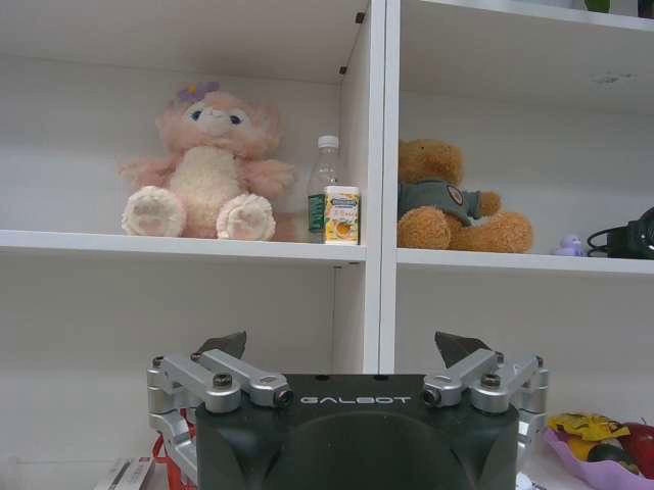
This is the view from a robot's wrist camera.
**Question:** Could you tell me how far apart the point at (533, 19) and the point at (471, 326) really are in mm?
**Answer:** 501

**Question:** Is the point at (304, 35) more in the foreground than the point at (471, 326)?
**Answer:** Yes.

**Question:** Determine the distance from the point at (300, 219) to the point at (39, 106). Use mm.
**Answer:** 486

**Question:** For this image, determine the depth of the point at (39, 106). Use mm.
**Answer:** 670

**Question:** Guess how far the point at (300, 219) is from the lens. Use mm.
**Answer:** 656

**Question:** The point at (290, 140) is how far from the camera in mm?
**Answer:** 722

